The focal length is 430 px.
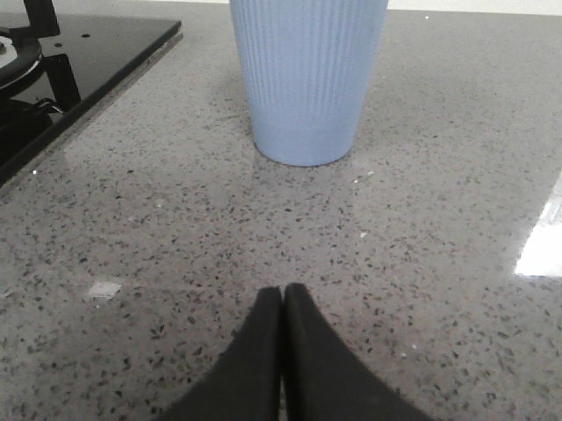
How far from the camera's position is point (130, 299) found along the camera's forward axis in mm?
160

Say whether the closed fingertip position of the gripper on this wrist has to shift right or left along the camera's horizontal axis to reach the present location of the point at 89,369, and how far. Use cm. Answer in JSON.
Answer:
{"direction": "left", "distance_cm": 6.3}

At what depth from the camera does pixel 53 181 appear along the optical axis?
0.722 feet

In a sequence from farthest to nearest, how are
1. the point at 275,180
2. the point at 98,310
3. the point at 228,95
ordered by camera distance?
the point at 228,95 > the point at 275,180 > the point at 98,310

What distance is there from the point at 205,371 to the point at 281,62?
130mm

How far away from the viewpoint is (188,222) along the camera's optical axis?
0.640 ft

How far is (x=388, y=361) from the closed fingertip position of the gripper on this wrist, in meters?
0.05

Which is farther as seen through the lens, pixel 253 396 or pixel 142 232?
pixel 142 232

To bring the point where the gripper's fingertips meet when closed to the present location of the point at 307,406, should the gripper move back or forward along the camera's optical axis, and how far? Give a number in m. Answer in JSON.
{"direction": "back", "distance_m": 0.053}

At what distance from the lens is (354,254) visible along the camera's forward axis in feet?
0.59

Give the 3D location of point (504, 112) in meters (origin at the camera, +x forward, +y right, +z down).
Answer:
(0.288, 0.146, -0.059)

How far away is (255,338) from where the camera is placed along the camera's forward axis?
8.6 centimetres

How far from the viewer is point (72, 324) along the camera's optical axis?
15.1 cm

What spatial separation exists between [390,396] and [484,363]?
92 mm

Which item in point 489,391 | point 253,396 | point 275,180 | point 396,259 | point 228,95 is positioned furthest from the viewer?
point 228,95

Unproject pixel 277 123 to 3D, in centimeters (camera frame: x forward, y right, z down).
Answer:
(21.6, -0.3, -3.9)

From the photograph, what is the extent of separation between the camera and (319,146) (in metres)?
0.22

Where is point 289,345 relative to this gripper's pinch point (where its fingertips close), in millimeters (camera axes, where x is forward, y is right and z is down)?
(-23, 0, 0)

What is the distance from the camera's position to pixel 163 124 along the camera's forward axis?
269 mm

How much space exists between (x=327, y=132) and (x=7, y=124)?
19.1 cm

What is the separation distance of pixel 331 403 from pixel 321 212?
140 millimetres

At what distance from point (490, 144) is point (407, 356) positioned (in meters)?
0.16

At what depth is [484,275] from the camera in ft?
0.56

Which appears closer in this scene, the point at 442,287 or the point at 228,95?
the point at 442,287

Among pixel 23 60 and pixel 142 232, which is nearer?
pixel 142 232

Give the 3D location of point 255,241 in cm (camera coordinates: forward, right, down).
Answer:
(18.5, -1.3, 1.7)
